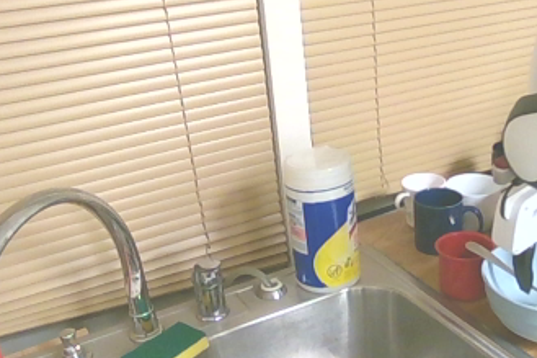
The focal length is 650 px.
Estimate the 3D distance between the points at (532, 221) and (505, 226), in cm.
3.6
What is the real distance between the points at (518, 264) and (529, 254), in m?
0.029
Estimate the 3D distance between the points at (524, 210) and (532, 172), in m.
0.132
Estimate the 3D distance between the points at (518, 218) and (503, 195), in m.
0.033
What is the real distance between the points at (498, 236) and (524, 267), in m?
0.081
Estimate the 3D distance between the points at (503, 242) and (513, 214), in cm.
4.1
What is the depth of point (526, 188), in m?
0.739
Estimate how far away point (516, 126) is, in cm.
61.3
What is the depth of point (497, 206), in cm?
74.8
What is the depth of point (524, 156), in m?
0.607
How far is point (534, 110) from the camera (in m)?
0.592
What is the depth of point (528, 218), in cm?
74.4
